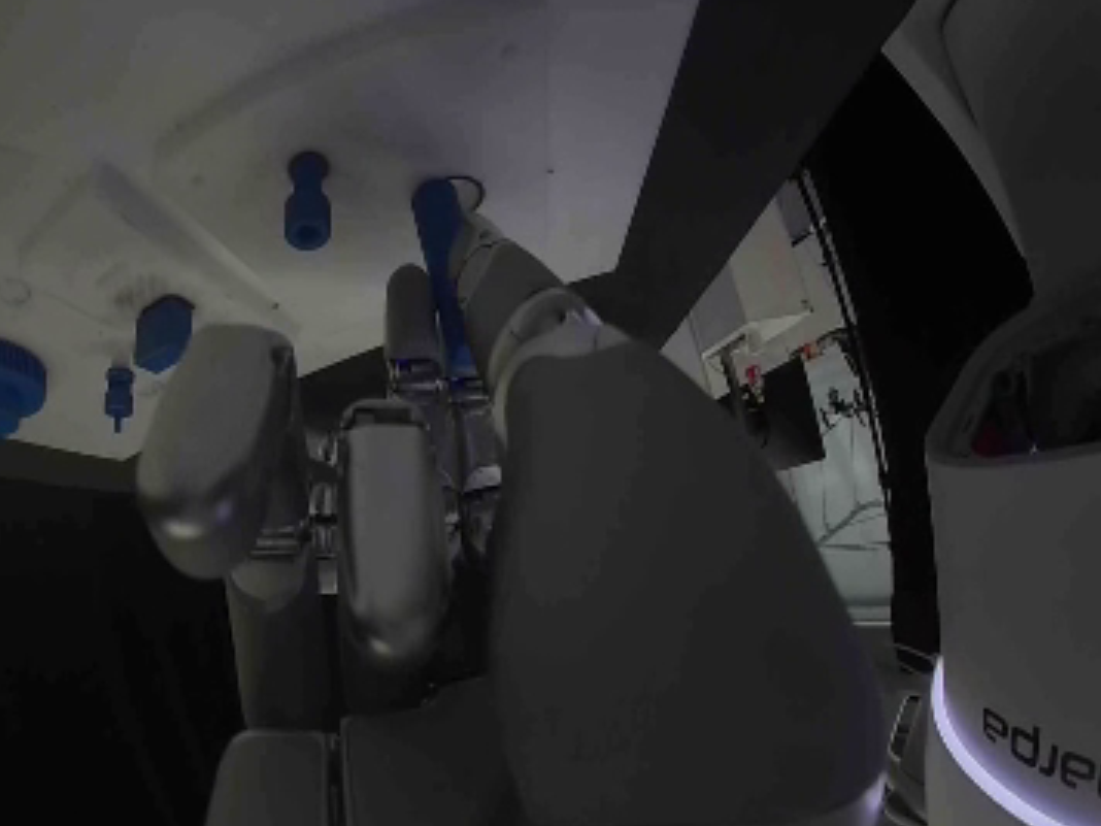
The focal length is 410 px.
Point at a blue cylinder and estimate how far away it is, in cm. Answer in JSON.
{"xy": [307, 211], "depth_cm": 9.4}
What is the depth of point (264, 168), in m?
0.093
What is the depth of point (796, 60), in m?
0.121
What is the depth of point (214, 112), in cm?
7.4
